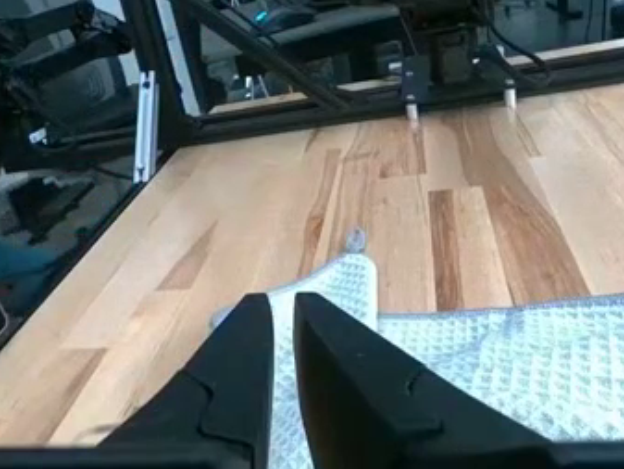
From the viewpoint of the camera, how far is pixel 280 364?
337 millimetres

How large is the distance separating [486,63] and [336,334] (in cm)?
64.7

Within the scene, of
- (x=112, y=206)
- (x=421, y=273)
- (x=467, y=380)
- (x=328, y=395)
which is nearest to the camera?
(x=328, y=395)

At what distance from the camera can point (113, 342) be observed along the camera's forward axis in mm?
400

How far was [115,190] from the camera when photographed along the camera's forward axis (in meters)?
0.69

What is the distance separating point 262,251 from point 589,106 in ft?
1.22

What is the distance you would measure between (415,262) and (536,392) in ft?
0.55

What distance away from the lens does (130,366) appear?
372mm

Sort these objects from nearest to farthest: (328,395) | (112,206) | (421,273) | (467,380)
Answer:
(328,395), (467,380), (421,273), (112,206)

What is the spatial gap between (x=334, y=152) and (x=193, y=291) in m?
0.27

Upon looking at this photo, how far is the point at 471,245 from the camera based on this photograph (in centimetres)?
43.6

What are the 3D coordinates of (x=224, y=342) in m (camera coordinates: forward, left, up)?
(0.083, 0.012, -0.015)

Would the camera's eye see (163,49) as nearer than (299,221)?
No

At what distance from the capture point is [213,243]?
1.654ft

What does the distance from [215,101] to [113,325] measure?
0.47 m

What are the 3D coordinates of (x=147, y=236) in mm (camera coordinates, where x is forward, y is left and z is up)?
(545, 154, -2)

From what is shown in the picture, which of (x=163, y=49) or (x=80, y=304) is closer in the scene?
(x=80, y=304)

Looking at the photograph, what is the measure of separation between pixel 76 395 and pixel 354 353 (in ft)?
1.05

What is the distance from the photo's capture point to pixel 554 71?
708mm

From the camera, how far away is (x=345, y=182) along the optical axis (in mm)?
572

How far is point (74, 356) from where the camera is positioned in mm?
392

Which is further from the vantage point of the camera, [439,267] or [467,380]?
[439,267]

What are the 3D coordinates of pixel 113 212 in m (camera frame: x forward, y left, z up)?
(0.617, 0.211, 0.023)
